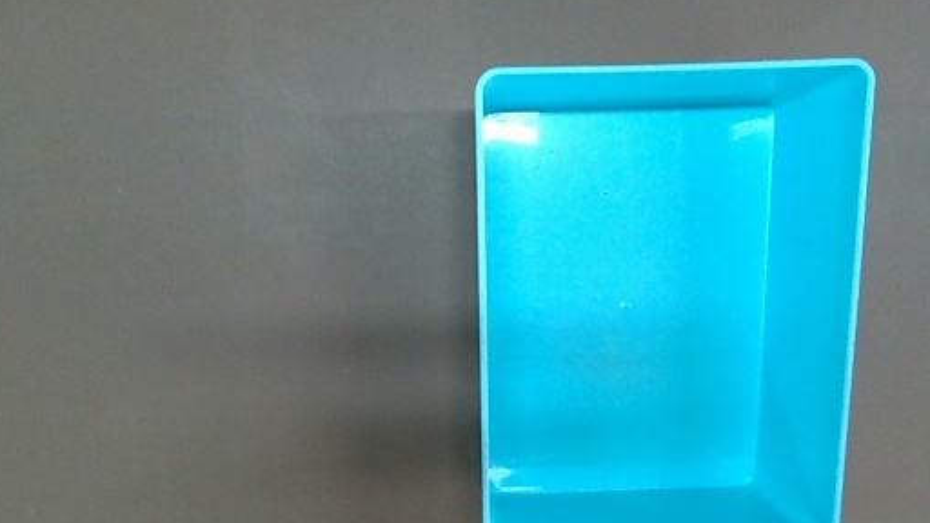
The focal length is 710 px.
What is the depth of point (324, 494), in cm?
56.4
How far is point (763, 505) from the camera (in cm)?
53.3
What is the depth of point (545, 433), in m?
0.56
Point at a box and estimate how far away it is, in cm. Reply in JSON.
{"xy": [816, 300], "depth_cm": 47.6}
